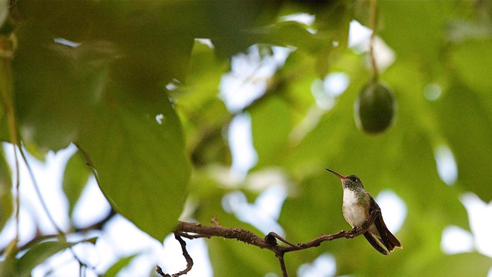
Question: What is the depth value of the hummingbird at [362, 212]? (in inches) Reply in plain English.
Answer: Measured from the camera, the hummingbird at [362, 212] is 29.4 inches away.

Question: Point [420, 36] vs the green leaf at [139, 160]: is the first one nearer the camera? Answer yes or no.
Answer: no

Question: From the camera's point of view, is point [142, 31] or point [324, 31] farther away? Reply in plain English.
Answer: Comparing point [324, 31] with point [142, 31], the object at greater depth is point [324, 31].

